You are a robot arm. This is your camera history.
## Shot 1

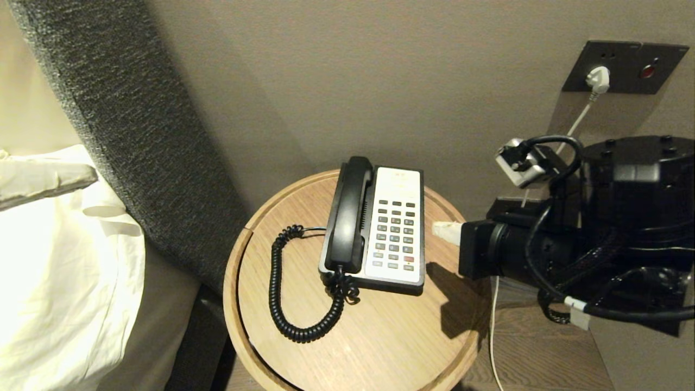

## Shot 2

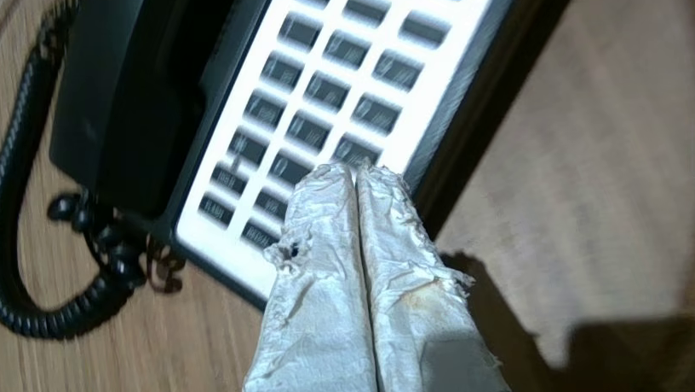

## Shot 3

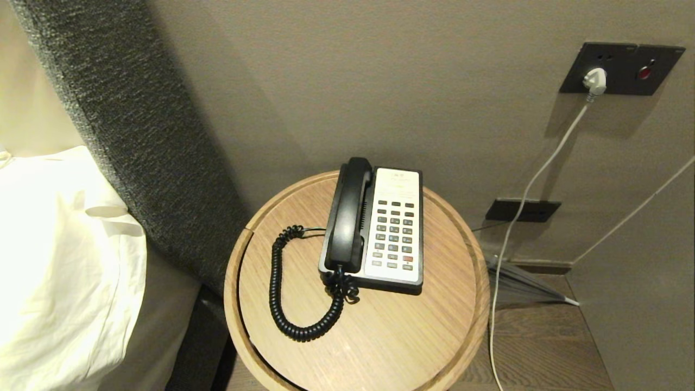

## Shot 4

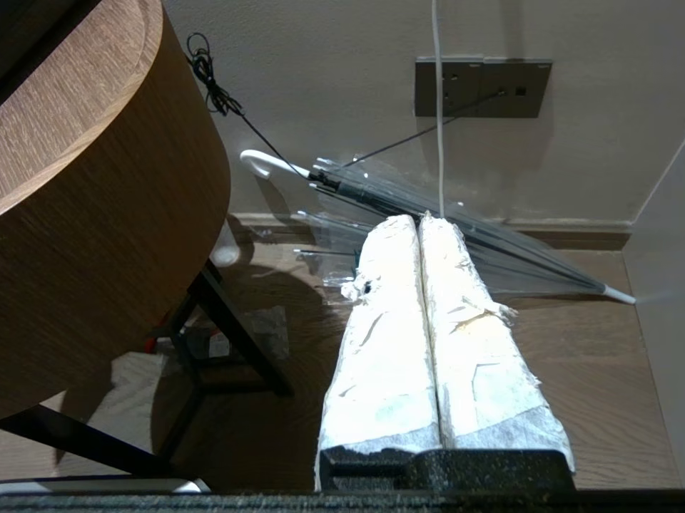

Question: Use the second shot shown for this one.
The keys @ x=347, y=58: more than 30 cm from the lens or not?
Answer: no

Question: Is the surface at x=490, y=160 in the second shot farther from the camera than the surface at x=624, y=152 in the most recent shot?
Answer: no

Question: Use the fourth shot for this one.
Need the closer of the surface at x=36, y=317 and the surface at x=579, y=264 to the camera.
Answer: the surface at x=36, y=317

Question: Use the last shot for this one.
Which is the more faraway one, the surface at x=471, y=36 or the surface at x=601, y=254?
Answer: the surface at x=601, y=254

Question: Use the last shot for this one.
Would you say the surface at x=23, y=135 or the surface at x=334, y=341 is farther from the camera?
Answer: the surface at x=334, y=341

